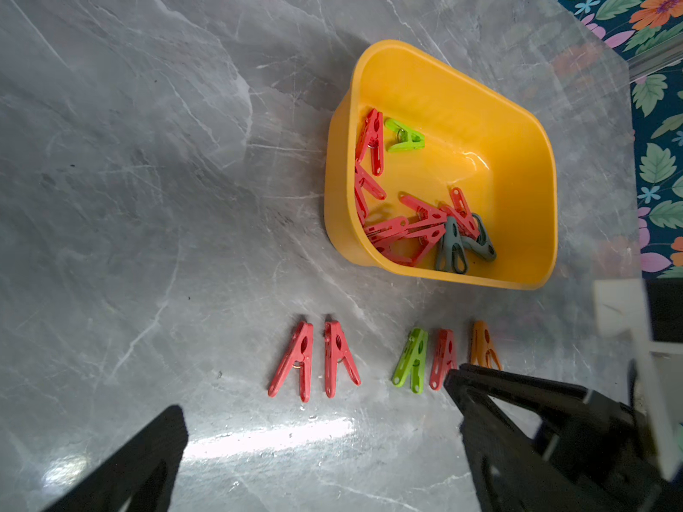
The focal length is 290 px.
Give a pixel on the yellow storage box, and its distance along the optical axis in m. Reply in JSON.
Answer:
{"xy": [443, 79], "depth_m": 0.248}

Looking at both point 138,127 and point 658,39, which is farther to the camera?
point 658,39

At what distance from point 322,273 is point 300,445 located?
0.127 meters

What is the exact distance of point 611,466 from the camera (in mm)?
145

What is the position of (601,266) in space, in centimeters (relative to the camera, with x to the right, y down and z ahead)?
(42.2, 1.6, 48.2)

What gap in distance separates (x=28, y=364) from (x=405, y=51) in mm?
309

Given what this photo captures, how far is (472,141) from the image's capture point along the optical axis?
12.90 inches

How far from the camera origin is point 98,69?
17.9cm

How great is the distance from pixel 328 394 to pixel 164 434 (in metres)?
0.165

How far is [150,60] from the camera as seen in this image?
0.636 feet

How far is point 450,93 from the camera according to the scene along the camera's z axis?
265 millimetres

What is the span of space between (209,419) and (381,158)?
24.0cm

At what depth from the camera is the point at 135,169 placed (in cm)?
18.4

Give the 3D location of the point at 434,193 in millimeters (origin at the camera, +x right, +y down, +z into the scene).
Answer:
(98, -62, 309)

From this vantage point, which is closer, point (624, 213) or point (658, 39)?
point (624, 213)

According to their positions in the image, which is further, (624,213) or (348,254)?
(624,213)

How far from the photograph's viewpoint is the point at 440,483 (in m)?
0.282

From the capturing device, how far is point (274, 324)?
219 millimetres
